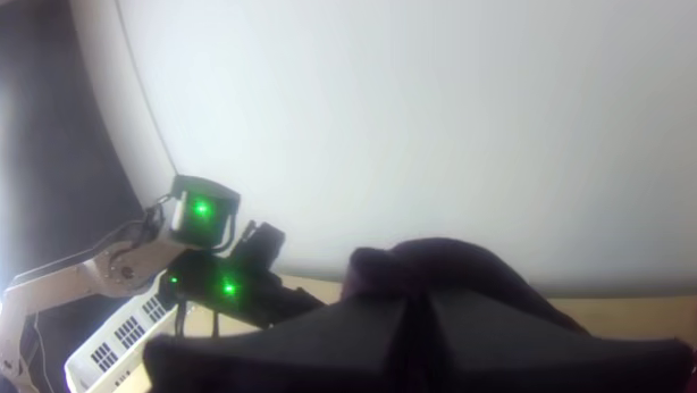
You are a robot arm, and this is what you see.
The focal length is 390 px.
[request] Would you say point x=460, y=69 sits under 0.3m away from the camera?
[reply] No.
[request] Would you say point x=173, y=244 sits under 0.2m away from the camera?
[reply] No.
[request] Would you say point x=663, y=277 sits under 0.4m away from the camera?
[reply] No.
